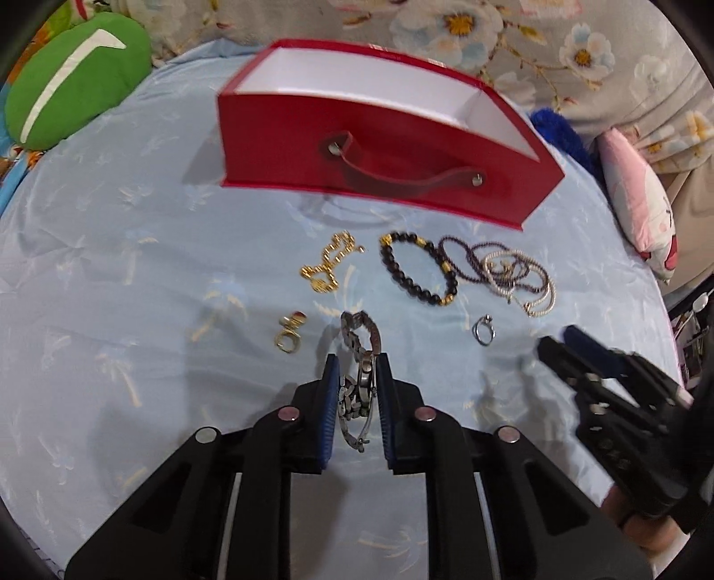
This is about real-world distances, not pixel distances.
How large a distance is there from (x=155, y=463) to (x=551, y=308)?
35.6 centimetres

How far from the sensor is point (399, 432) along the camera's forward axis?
6.8 cm

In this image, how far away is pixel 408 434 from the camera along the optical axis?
0.07 metres

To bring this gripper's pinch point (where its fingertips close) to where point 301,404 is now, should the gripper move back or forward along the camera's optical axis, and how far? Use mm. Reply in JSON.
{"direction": "back", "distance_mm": 51}

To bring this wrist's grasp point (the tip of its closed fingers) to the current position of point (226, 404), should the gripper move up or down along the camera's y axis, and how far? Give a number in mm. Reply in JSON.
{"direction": "down", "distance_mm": 34}

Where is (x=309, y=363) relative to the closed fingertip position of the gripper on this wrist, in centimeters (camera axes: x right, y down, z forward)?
(-2.9, 1.1, 3.3)

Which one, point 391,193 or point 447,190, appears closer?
point 391,193

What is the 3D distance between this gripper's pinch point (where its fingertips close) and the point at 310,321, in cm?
5.7

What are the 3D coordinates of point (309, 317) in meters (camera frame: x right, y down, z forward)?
(-0.031, 0.018, 0.178)

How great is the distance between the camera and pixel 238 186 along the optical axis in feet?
0.72

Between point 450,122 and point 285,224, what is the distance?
34.5 centimetres

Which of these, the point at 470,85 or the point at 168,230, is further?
the point at 470,85

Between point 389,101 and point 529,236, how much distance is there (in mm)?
289

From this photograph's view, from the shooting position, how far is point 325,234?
0.696ft

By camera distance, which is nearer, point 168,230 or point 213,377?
point 213,377

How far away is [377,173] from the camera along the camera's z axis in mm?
217

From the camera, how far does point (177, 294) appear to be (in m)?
0.16

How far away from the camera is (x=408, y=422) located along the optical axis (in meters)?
0.07

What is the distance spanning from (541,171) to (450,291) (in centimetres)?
15.2

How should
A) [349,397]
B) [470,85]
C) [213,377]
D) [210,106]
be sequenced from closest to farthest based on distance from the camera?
[349,397], [213,377], [210,106], [470,85]

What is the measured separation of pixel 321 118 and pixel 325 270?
11.3cm

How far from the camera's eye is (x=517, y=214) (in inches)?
10.21

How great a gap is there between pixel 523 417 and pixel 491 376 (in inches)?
1.92

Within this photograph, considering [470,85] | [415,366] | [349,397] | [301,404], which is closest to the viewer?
[301,404]

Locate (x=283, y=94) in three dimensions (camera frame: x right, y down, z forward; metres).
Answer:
(-0.050, -0.134, 0.149)

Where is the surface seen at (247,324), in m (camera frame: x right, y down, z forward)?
(-0.070, 0.022, 0.166)

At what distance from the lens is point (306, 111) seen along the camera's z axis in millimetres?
164
